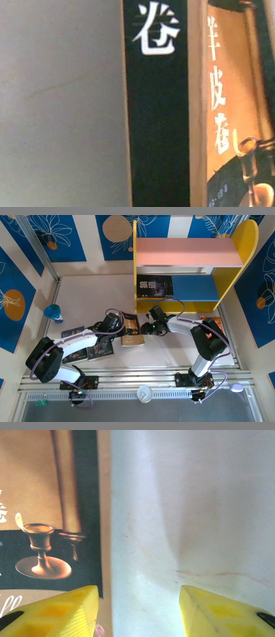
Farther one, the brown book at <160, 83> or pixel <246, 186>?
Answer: pixel <246, 186>
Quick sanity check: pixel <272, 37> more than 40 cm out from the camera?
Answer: nope
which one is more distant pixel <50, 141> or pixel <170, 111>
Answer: pixel <50, 141>
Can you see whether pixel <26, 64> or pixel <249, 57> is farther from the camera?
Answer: pixel <249, 57>
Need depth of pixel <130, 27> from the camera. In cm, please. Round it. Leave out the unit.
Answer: 6
